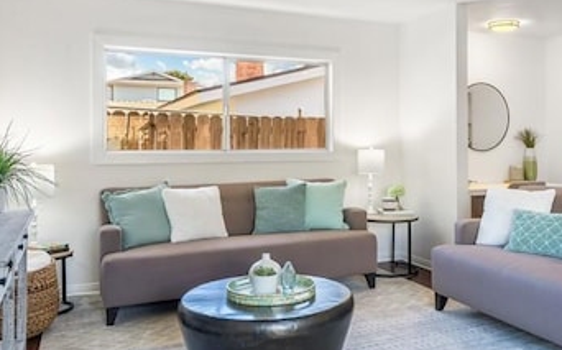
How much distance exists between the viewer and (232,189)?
4.78 metres

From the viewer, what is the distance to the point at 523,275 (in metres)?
2.97

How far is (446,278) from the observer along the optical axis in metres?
3.69

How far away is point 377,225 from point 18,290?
3.36 meters

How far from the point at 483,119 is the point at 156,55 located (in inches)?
139

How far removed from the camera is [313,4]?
4889mm

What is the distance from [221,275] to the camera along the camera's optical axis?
160 inches

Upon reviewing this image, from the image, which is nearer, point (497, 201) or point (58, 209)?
point (497, 201)

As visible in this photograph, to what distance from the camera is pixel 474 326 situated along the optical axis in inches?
136

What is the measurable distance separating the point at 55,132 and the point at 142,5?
1.27 meters

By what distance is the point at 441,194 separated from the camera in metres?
5.00

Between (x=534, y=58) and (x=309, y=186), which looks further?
(x=534, y=58)

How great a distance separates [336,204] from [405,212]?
2.56ft

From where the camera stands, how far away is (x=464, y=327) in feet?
11.3

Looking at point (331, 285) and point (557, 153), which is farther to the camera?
point (557, 153)

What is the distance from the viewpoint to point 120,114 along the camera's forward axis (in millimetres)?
4935

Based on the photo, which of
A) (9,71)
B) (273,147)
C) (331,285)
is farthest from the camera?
(273,147)

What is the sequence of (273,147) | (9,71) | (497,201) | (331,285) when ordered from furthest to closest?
(273,147) → (9,71) → (497,201) → (331,285)

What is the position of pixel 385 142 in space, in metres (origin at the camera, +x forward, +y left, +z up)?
(5.59, -1.09, 0.34)

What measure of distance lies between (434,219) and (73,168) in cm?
320

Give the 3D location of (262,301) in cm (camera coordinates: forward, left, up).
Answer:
(267, 8, -61)

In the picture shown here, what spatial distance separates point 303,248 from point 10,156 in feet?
6.78

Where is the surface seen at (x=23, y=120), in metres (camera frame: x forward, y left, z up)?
(4.59, 1.98, 0.42)
